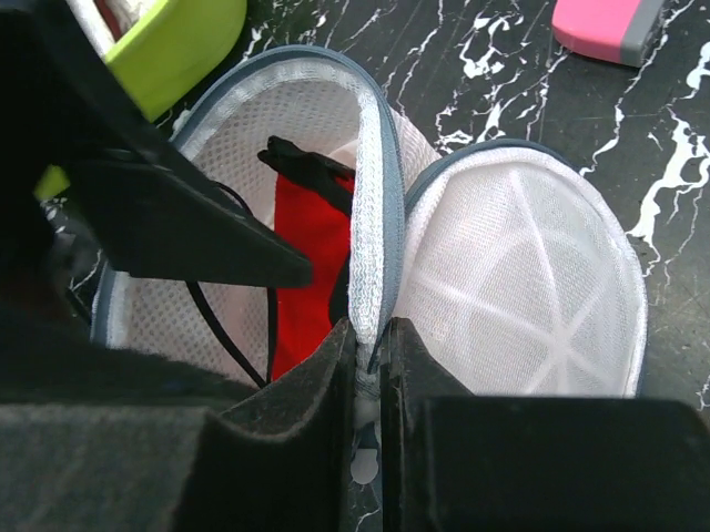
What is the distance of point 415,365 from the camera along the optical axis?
0.324 feet

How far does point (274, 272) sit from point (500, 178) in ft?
0.29

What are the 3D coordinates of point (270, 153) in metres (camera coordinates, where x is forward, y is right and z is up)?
(0.221, -0.037, 0.051)

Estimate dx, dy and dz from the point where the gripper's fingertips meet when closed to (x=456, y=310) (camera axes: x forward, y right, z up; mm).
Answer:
(1, 27, 4)

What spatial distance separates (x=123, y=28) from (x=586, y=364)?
1.410ft

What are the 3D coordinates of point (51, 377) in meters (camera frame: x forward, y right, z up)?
(0.102, -0.061, -0.023)

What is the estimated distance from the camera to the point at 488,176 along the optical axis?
0.16m

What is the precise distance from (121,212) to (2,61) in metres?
0.05

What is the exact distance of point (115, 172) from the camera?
0.15m

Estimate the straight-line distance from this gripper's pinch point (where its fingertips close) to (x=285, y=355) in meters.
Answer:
0.09

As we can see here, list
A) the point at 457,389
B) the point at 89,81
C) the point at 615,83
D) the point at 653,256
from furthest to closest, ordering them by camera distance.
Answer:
1. the point at 615,83
2. the point at 653,256
3. the point at 89,81
4. the point at 457,389

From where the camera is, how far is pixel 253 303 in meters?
0.24

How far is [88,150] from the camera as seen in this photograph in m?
0.14

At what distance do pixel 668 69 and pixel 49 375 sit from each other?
0.28 metres

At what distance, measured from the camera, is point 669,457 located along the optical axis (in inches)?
1.18

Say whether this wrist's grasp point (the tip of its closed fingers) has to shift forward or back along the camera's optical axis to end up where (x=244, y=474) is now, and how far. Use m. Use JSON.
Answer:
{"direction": "back", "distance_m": 0.108}

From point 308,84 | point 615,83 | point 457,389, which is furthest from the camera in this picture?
point 615,83

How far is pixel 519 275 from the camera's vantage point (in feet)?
0.53

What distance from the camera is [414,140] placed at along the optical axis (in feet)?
0.55

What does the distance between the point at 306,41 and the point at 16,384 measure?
32.4 cm

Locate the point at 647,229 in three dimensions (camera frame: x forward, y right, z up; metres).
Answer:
(0.225, 0.145, 0.018)

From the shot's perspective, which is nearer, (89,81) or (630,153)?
(89,81)

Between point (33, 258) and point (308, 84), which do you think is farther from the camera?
point (308, 84)

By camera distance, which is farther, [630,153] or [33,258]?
[630,153]

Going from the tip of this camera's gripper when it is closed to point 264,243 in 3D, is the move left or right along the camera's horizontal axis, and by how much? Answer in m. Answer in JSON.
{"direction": "left", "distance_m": 0.037}

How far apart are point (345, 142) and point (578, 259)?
11.0cm

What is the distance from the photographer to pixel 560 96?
0.26 metres
